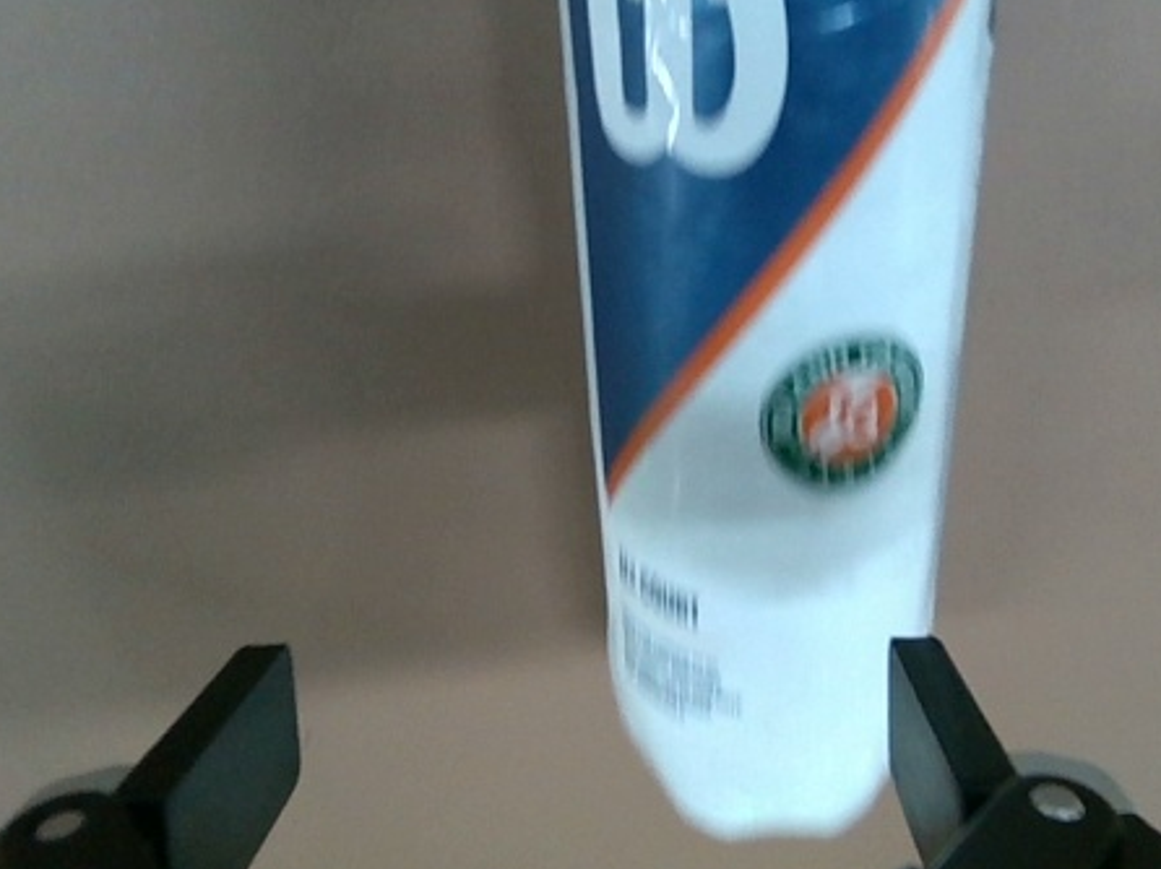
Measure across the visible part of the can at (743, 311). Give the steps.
Physical span ≈ 6.7 cm
Edges: (584, 319), (963, 301)
Span in pixels = √((963 − 584)² + (319 − 301)²) = 379 px
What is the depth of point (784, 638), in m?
0.189
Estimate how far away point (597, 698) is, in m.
0.296
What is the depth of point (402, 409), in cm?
25.1
